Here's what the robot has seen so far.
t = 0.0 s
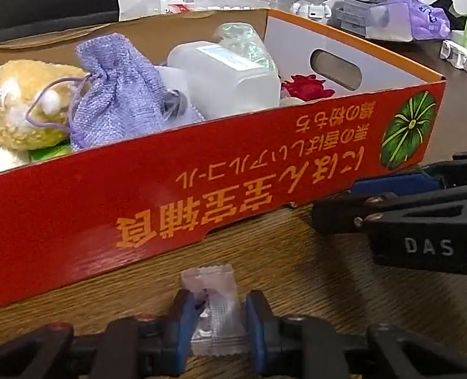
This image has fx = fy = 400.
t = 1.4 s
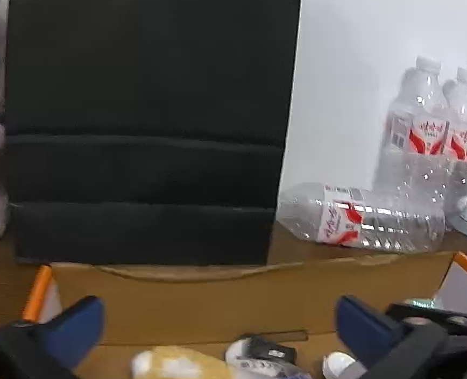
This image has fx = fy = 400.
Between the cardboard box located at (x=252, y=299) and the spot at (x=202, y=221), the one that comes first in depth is the cardboard box located at (x=252, y=299).
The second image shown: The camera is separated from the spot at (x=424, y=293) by 32 centimetres.
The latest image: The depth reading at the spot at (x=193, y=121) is 34 centimetres.
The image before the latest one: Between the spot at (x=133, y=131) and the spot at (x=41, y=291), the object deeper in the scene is the spot at (x=133, y=131).
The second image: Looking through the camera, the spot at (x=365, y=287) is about 30 centimetres away.
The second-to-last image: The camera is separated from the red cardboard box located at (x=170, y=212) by 18 centimetres.
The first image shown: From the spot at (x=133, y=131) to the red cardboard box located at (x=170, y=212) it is 7 centimetres.
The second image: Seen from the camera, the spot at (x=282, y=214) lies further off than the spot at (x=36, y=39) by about 16 centimetres.
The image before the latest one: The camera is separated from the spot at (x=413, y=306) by 18 centimetres.
